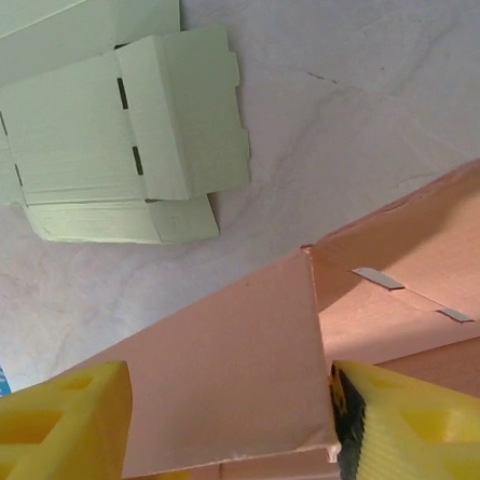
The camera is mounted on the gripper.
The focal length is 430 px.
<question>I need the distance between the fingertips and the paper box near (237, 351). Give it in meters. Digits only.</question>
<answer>0.007</answer>
